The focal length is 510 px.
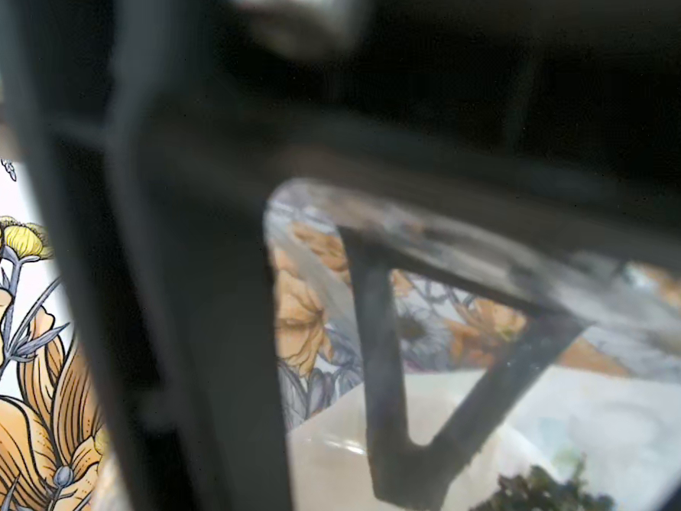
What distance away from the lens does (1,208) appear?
1.359 ft

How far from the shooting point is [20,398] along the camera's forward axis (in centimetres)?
38.4

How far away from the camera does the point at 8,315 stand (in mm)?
394

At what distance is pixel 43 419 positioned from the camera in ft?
1.284

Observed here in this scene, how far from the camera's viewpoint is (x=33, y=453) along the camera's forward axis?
379mm

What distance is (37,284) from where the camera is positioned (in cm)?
41.9

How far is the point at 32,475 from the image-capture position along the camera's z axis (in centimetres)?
37.4

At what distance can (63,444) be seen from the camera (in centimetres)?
39.8

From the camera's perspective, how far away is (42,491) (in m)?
0.376

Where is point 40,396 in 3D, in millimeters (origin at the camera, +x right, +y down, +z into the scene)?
(-233, 104, 395)
